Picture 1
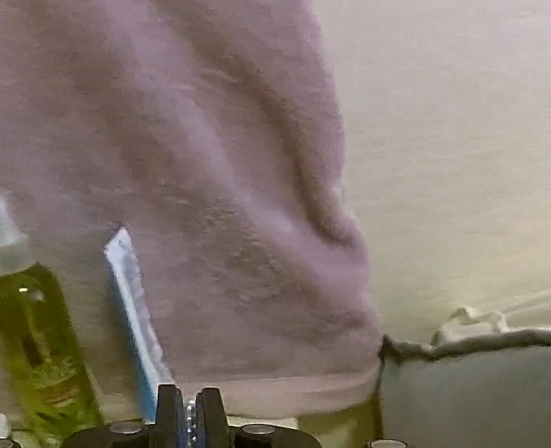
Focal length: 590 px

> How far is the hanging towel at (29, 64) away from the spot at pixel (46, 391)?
Looks like 19.7 centimetres.
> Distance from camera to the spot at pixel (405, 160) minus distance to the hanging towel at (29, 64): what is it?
The spot at pixel (405, 160) is 8.0 centimetres farther back.
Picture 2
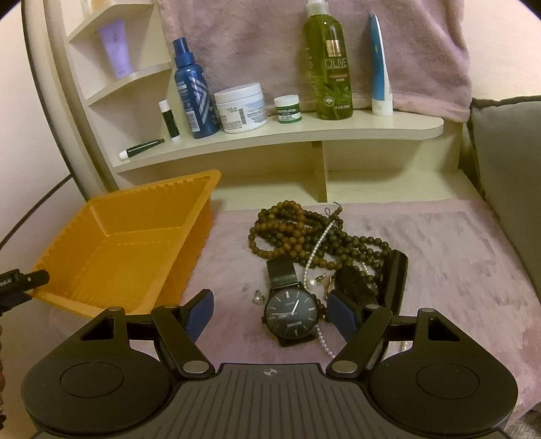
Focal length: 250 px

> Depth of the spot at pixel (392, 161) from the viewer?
The spot at pixel (392, 161) sits about 35.2 centimetres away.
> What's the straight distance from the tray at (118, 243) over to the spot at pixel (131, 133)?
My estimate is 20.5 centimetres.
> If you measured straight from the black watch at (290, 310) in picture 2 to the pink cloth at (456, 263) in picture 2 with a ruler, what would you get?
Estimated: 17.1 centimetres.
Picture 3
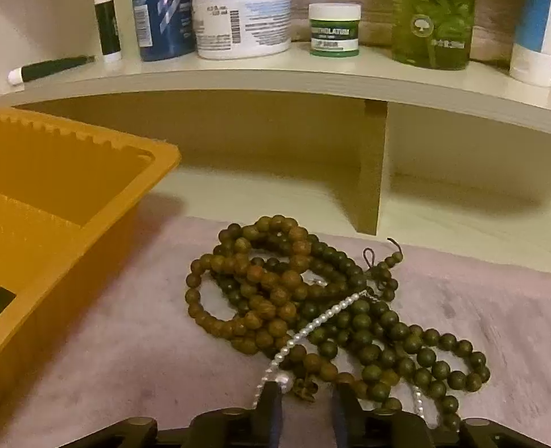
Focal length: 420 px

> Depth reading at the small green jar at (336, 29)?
Approximately 23.7 centimetres.
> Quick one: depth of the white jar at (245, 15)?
Somewhere near 23.7 centimetres.
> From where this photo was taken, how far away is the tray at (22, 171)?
I'd estimate 27.7 centimetres.
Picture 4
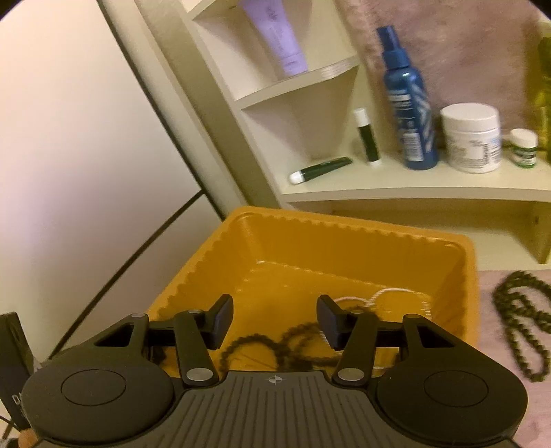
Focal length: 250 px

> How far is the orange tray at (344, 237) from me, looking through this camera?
The depth is 25.9 centimetres.
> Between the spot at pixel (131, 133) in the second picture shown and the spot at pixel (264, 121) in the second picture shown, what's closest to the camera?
The closer one is the spot at pixel (264, 121) in the second picture shown.
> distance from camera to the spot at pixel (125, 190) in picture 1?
Estimated at 34.9 centimetres.
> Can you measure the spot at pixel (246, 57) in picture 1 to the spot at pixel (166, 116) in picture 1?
5.7 centimetres
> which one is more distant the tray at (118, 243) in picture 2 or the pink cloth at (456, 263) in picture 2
The tray is the more distant one.
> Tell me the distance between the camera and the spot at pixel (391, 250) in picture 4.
23.5 centimetres.
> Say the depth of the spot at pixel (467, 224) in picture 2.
Maybe 23.2 centimetres.
